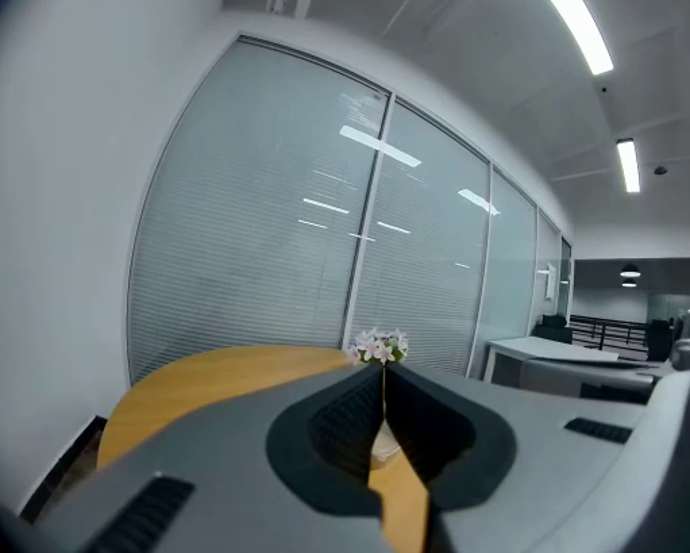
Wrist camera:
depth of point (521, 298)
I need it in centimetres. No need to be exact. 148
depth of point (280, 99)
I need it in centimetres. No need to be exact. 76
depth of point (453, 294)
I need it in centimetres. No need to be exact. 116
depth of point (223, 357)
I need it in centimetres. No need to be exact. 61
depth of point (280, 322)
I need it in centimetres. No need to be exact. 87
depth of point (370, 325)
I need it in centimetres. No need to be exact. 101
